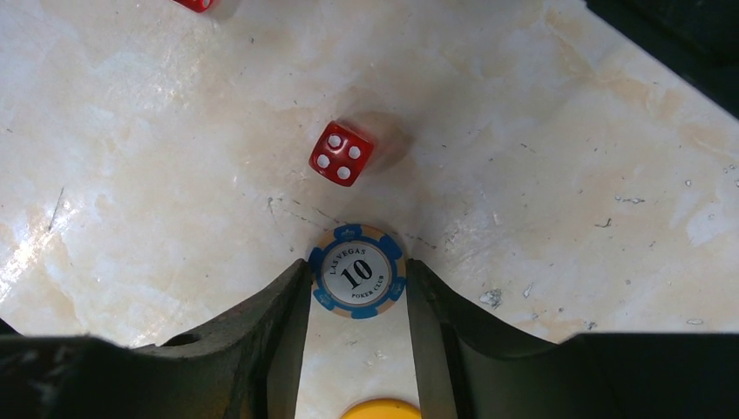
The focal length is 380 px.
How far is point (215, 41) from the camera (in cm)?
13.3
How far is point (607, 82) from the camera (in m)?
0.132
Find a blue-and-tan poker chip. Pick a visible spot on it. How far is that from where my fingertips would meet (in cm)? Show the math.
Where the fingertips would meet: pixel (359, 264), depth ≈ 14.9 cm
Blue-and-tan poker chip: pixel (357, 261), depth ≈ 14.9 cm
Forward = object depth − fingertip depth = 14.9 − 14.9 = 0.0 cm
Right of the fingertips ≈ -0.1 cm
Down from the fingertips ≈ -0.1 cm
Straight-line distance = √(forward² + right² + down²) = √(0.0² + (-0.1)² + (-0.1)²) = 0.1 cm
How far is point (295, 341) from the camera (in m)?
0.112
